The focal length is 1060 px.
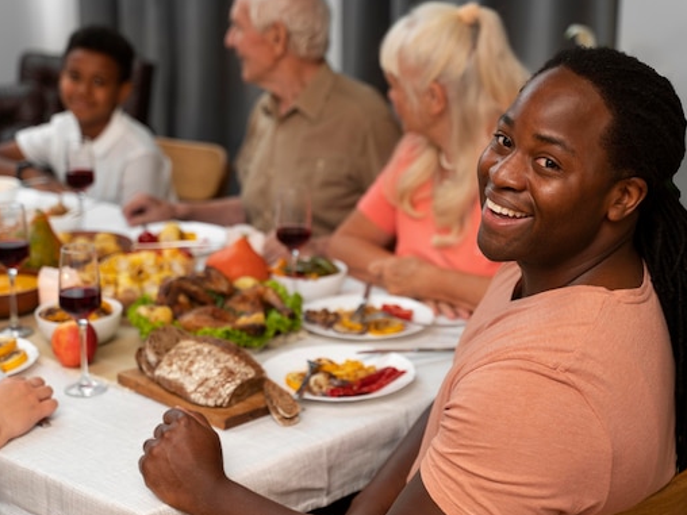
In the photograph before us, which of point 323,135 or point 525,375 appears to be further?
point 323,135

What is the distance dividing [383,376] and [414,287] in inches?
20.4

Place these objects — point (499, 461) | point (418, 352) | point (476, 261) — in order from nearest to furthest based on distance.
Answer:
1. point (499, 461)
2. point (418, 352)
3. point (476, 261)

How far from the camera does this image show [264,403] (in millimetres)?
1686

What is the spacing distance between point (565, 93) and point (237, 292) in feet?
3.29

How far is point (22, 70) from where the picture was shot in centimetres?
527

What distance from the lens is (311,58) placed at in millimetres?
3403

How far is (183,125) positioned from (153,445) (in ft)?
13.0

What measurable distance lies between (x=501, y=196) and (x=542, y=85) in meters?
0.15

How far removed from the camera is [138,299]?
84.7 inches

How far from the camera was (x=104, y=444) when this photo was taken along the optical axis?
159cm

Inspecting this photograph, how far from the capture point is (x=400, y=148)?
9.16 feet

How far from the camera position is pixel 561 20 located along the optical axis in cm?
375

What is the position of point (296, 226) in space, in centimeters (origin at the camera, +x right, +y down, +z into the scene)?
(-10, -7, 228)

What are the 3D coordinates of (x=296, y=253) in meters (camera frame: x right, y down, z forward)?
(-0.10, -0.01, 2.36)

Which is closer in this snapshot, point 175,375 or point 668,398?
point 668,398

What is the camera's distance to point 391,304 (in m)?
2.23

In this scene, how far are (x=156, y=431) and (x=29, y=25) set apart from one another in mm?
5238

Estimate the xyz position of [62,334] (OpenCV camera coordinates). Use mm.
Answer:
(-499, 137, 1904)

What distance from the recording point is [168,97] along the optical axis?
17.6 ft

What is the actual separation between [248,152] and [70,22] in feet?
9.79

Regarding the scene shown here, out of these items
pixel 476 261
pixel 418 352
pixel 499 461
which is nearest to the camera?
pixel 499 461

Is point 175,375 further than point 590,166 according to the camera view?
Yes
